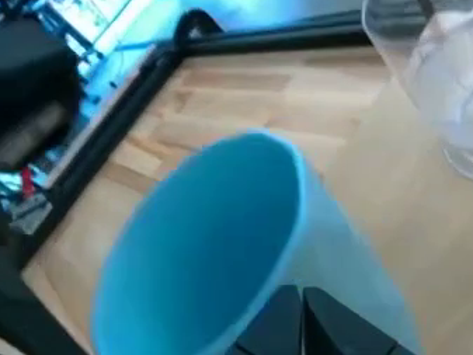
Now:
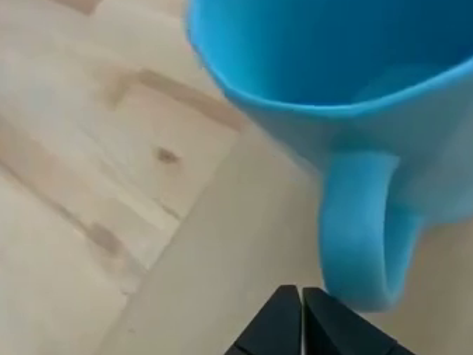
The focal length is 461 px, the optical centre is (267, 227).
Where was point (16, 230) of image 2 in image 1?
out of view
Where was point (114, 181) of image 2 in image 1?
hidden
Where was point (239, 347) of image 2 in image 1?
on the gripper
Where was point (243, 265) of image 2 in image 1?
out of view
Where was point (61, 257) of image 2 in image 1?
out of view
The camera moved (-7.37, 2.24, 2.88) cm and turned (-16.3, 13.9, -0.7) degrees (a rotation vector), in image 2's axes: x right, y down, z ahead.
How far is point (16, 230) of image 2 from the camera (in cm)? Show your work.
Same point in image 1: out of view, so can't triangulate
Depth by eye ≈ 33.8 cm
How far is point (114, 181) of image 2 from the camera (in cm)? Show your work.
Same point in image 1: hidden, so can't triangulate
Depth by eye ≈ 31.2 cm
